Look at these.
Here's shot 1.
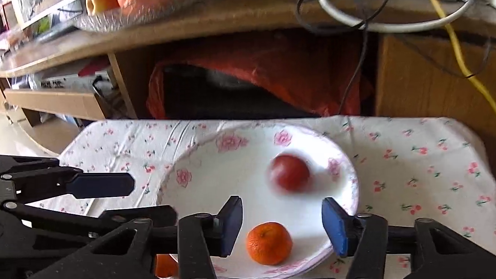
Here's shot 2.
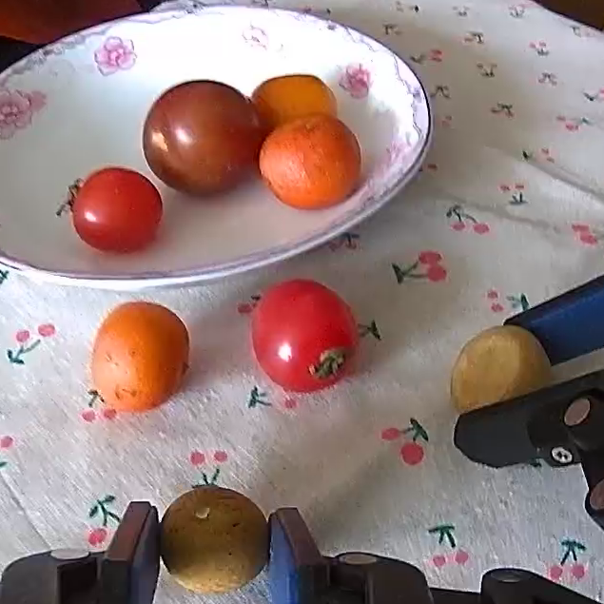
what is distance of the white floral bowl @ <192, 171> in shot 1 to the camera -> I'd estimate 10.8 in.
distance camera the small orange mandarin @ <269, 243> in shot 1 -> It's 7.5 in away.
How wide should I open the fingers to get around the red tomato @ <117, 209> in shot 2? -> I'd estimate 1.2 in.
